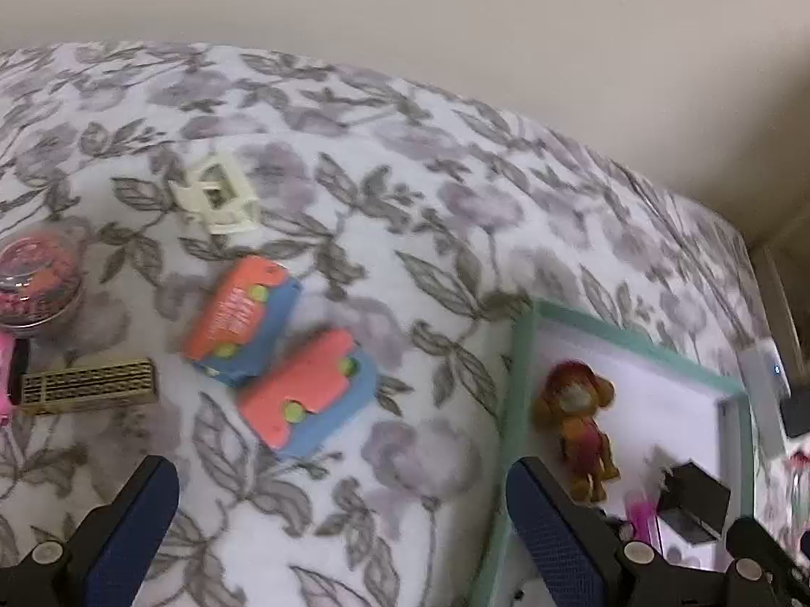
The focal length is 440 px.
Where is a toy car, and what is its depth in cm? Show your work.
Position in the image: (327, 380)
Edges: (259, 436), (363, 351)
Size in the image = sqrt((363 - 259)**2 + (436 - 351)**2) = 134 px
Physical size ~ 6.8 cm
Depth = focal length * physical size / size in the image = 440 * 6.8 / 134 = 22.3 cm
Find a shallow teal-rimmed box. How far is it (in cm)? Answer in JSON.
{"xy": [547, 318], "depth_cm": 25.6}
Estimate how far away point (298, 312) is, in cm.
25.4
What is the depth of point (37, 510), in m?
0.18
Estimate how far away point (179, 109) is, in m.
0.32
